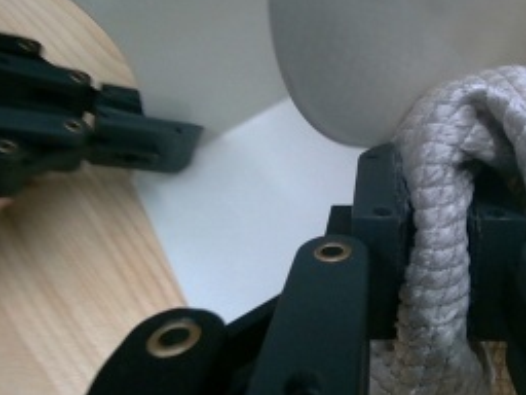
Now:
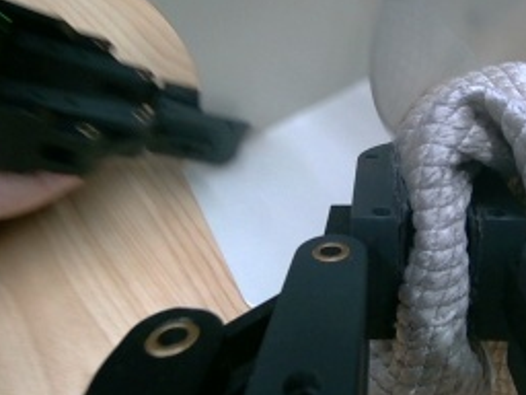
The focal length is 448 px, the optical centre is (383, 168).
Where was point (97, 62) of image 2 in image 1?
[22, 66]
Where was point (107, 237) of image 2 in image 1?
[50, 259]
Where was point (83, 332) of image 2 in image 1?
[17, 366]
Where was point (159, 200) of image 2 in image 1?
[106, 215]
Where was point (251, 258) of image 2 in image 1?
[205, 275]
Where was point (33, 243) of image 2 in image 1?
out of view
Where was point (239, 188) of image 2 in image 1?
[193, 198]
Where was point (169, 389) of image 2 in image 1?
on the gripper
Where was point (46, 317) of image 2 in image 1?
out of view
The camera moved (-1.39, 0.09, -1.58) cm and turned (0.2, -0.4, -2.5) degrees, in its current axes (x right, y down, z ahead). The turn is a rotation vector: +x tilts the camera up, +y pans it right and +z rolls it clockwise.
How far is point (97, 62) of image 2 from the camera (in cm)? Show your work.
Match in image 1: (22, 66)
Lens distortion: small
With the camera's turn undone = (22, 66) rotated by (-0.2, 0.4, 2.5) degrees = (32, 53)
Disparity in x = 32 − 97 = -65 px
Pixels from centre = 32 − 383 = -351 px
Depth = (focal length × move right − pixels from centre × move ahead) ÷ disparity = (448 × (-1.39) − (-351) × (-1.58)) ÷ (-65) = (-622.72 − 554.58) ÷ (-65) = -1177.3 ÷ (-65) = 18.1 cm
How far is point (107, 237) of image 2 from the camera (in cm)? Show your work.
Match in image 1: (50, 259)
Lens distortion: small
With the camera's turn undone = (50, 259) rotated by (-0.2, 0.4, 2.5) degrees = (51, 246)
Disparity in x = 51 − 107 = -56 px
Pixels from centre = 51 − 383 = -332 px
Depth = (focal length × move right − pixels from centre × move ahead) ÷ disparity = (448 × (-1.39) − (-332) × (-1.58)) ÷ (-56) = (-622.72 − 524.56) ÷ (-56) = -1147.28 ÷ (-56) = 20.5 cm
